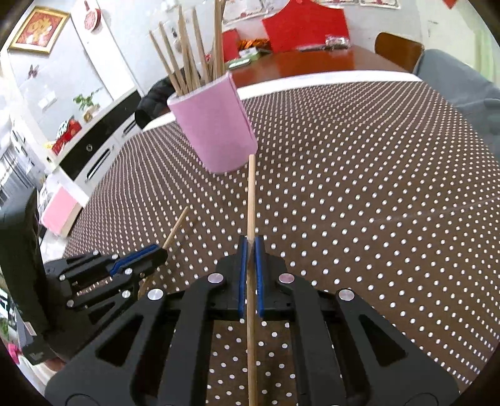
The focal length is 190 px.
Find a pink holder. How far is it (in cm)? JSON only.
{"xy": [211, 114], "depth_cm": 18.8}
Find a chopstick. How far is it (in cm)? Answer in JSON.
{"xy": [250, 215], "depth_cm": 14.1}
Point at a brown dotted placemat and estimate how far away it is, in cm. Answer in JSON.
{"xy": [377, 193], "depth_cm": 15.3}
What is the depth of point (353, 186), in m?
0.17
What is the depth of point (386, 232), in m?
0.13
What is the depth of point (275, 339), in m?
0.11
